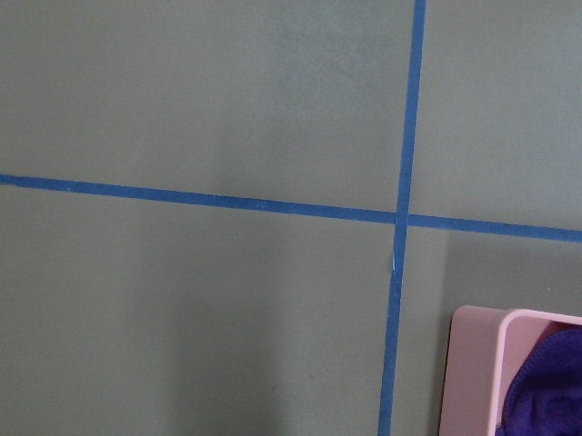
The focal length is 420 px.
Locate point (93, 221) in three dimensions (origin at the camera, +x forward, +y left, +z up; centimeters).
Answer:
(36.2, 17.1, -0.4)

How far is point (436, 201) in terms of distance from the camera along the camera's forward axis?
1.174 ft

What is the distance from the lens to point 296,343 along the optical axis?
35.1 centimetres

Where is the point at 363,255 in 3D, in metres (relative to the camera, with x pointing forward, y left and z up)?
(0.355, -0.060, -0.033)

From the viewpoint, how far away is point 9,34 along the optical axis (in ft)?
1.239

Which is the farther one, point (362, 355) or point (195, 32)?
point (195, 32)

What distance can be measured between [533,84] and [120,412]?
45.0cm

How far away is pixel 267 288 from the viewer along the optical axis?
1.164ft

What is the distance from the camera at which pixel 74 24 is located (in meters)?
0.377

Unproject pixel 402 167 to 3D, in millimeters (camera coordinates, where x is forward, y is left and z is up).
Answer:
(361, -95, 42)

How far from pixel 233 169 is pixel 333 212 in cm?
9.4

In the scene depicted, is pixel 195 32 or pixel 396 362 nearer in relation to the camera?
pixel 396 362

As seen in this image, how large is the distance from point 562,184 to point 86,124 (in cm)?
41.4

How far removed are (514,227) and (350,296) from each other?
150mm

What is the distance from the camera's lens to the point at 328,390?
34.8 centimetres

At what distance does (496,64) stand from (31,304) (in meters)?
0.452

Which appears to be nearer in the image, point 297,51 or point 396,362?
point 396,362

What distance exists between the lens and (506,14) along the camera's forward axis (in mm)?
370

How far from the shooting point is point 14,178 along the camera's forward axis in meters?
0.366

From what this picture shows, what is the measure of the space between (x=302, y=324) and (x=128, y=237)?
16.6 cm

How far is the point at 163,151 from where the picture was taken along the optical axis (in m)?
0.366
